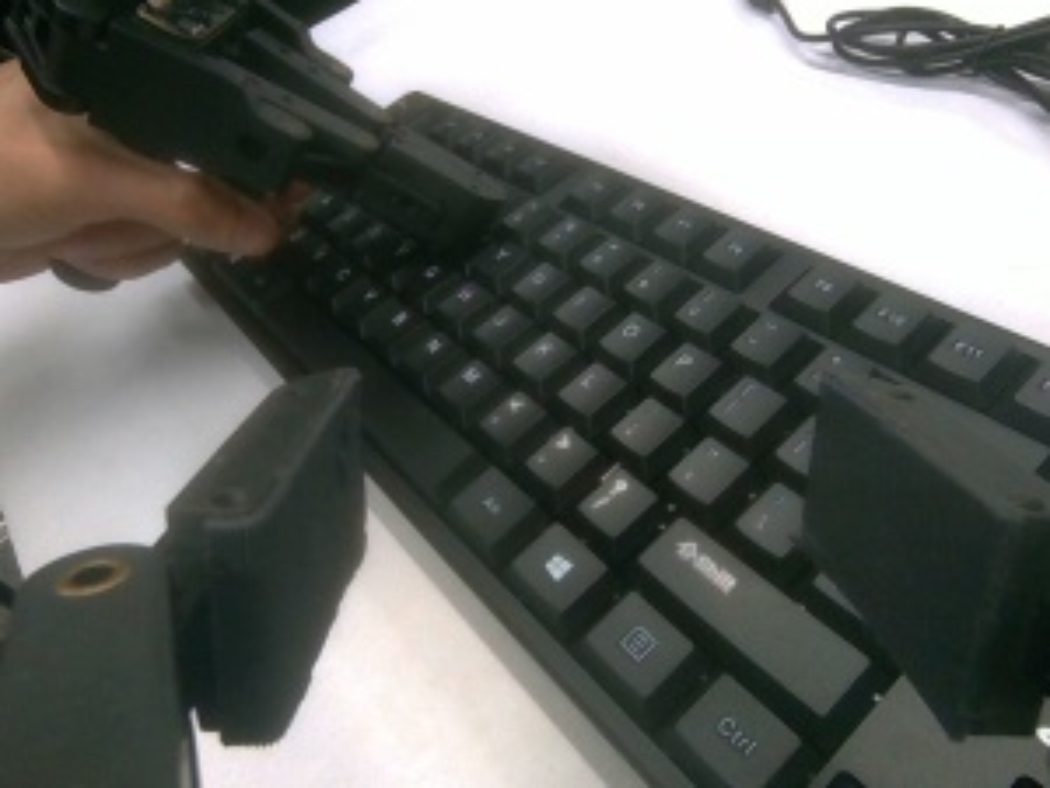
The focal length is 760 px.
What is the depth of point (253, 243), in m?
0.245
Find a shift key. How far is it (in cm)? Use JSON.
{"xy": [789, 653], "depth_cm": 13.9}
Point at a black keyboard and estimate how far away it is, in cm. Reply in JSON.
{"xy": [593, 362], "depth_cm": 20.4}
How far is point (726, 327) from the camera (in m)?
0.195
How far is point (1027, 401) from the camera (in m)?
0.158
